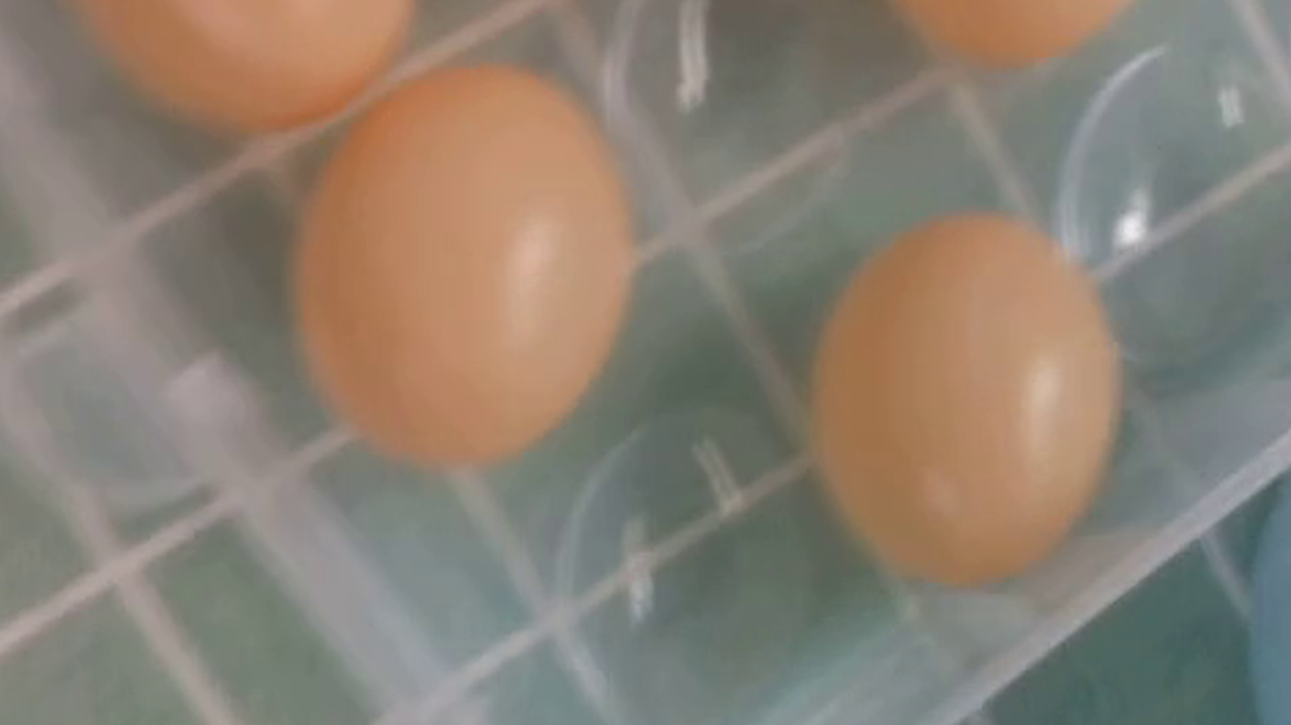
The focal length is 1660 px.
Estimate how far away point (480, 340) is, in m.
0.213
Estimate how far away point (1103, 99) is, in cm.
26.5
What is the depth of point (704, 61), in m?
0.254
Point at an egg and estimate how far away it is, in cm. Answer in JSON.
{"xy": [966, 378], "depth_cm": 22.1}
